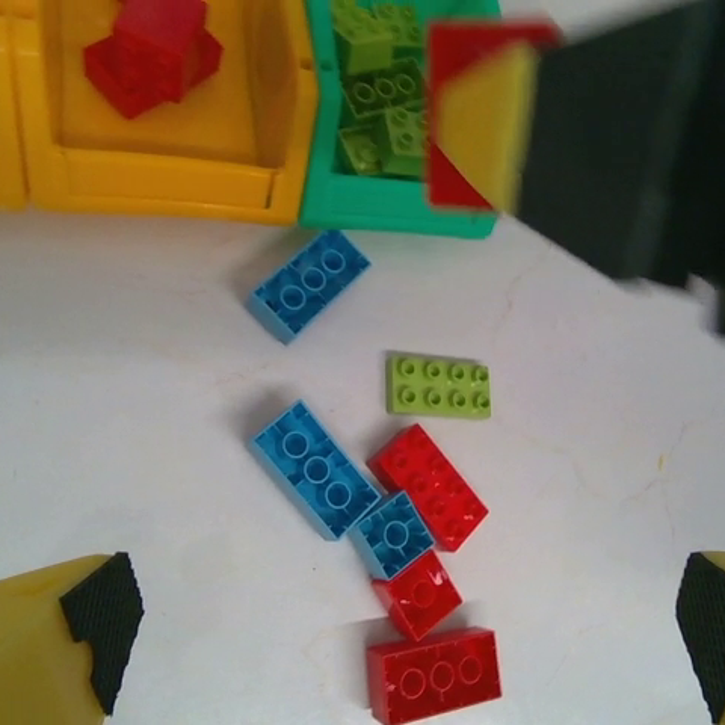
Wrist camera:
Seen from the wrist camera, is moving the light blue brick located at x=295, y=449 toward the lime green brick located at x=426, y=385 a move to the right or to the left? Right
To place the orange-yellow bin located at x=188, y=166 at the lime green brick located at x=426, y=385, which direction across the image would it travel, left or right? Right
Which vertical direction in the image takes the gripper away from the orange-yellow bin located at x=188, y=166, down or up? Down
Is 0.1 meters forward too far, in the sense that the gripper's fingertips would go past the lime green brick located at x=426, y=385? Return a boolean. False
